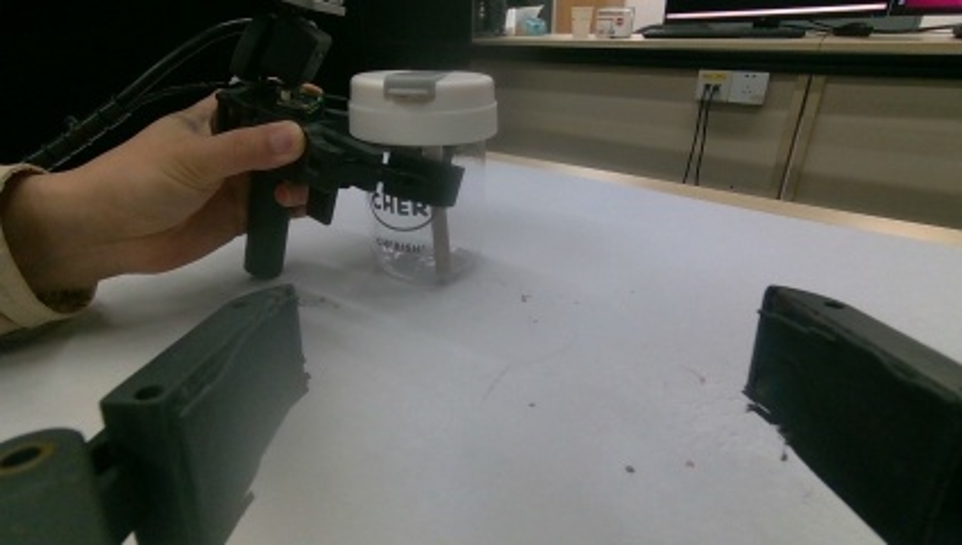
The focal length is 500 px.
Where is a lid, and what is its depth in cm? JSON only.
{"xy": [416, 107], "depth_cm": 24.4}
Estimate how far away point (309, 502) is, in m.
0.17
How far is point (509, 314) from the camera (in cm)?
27.1
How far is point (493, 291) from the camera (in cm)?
29.3
